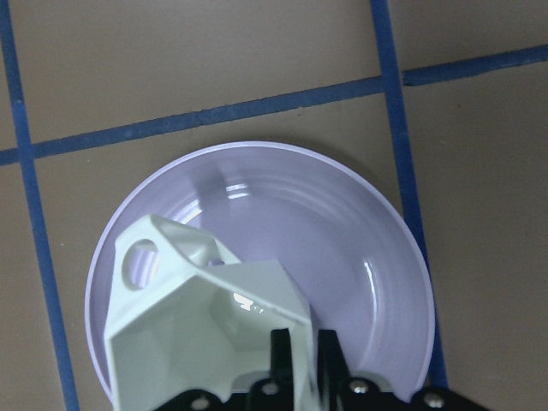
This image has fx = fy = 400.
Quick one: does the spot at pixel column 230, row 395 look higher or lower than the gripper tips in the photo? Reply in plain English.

In the photo, the spot at pixel column 230, row 395 appears lower than the gripper tips.

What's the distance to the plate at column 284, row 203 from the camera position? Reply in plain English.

The plate sits 9.2 inches from the camera.

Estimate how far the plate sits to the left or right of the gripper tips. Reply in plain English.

The TCP must translate sideways to align with the plate, by 0.3 inches to the left.

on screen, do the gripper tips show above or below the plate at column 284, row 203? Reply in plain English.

In the photo, the gripper tips are below the plate at column 284, row 203.

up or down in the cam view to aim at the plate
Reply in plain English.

To line up on the plate, the camera view shows the gripper should go up.

